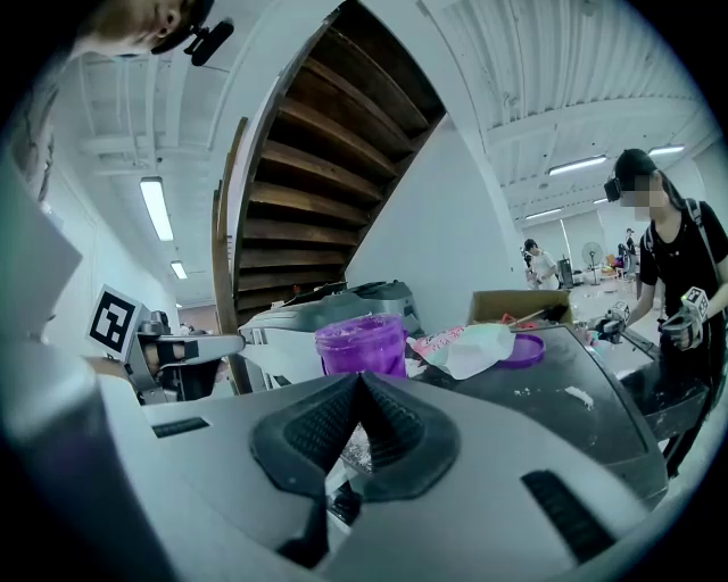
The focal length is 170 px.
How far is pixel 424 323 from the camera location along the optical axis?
157.3 centimetres

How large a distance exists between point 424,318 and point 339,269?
3.866 ft

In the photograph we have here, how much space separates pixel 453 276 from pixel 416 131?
1394 mm

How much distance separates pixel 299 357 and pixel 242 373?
1154mm

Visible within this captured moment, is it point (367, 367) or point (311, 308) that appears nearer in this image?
point (367, 367)

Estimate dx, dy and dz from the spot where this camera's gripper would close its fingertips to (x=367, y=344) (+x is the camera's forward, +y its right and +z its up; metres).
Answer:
(0.139, 0.011, -0.032)

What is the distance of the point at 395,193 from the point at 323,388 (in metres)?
1.793

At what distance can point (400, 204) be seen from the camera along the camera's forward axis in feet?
5.052

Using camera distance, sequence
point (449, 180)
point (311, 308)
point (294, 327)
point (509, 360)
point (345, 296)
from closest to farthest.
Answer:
point (509, 360) → point (294, 327) → point (311, 308) → point (345, 296) → point (449, 180)

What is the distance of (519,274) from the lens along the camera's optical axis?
1312 mm

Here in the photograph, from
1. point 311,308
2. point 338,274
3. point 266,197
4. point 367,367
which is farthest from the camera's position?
point 338,274

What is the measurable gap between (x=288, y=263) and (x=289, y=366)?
4.866 feet

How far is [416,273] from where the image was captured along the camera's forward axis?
5.127 ft

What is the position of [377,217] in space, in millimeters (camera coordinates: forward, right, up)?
(1717, 126, 735)

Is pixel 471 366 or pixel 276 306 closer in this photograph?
pixel 471 366

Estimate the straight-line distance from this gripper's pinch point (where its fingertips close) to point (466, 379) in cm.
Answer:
32.7

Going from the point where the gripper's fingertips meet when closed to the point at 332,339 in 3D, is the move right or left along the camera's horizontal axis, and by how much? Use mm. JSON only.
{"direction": "left", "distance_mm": 43}

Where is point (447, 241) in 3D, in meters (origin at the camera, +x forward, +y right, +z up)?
(1.355, 0.705, 0.395)

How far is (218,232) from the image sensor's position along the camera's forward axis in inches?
48.06

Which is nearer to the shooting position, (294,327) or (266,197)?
(294,327)

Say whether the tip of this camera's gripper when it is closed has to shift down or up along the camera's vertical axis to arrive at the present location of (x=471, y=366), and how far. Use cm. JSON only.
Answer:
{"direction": "down", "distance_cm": 11.4}

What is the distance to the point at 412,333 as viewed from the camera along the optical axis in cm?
127.6

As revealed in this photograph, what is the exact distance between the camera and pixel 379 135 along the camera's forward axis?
1102 millimetres

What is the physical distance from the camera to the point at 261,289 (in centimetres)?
152.9

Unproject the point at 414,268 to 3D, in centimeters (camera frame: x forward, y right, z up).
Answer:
(156.9, 46.6, 17.8)

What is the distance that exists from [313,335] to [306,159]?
112.8 centimetres

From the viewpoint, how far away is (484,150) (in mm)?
1452
